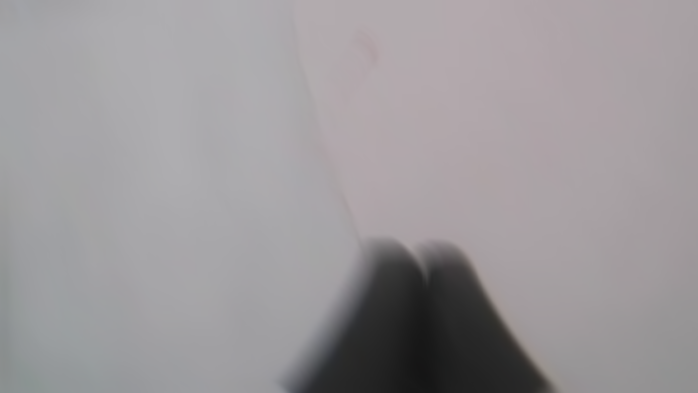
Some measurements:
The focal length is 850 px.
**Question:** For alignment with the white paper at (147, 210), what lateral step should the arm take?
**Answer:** Left by 7.5 centimeters.

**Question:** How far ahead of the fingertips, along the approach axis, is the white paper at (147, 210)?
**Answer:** Around 12.3 centimeters.

